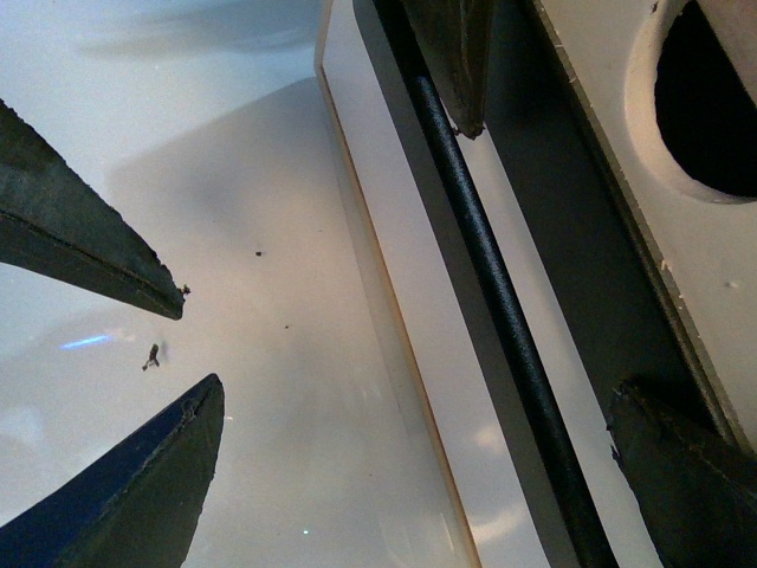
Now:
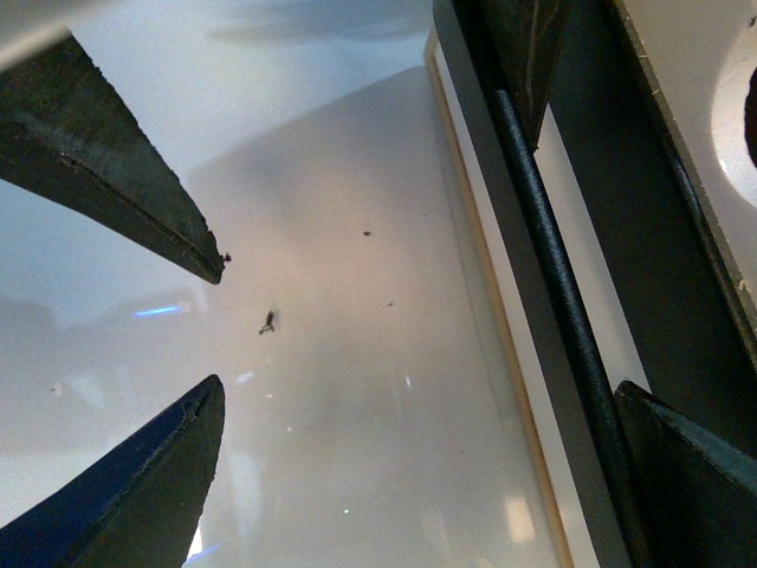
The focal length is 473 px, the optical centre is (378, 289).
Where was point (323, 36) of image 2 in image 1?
[208, 48]
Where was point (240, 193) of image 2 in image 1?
hidden
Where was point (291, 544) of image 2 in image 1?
out of view
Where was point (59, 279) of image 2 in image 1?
out of view
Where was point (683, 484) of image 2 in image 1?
on the gripper
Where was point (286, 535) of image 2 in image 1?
out of view
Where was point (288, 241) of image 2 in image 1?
hidden
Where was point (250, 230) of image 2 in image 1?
hidden
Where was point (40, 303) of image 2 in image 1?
out of view
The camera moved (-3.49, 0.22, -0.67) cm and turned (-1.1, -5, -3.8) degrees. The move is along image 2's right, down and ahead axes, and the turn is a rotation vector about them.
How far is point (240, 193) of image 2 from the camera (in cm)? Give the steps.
In image 1: hidden, so can't triangulate
Estimated depth ≈ 27.0 cm
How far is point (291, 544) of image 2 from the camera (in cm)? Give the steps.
In image 1: out of view, so can't triangulate
Estimated depth ≈ 23.1 cm
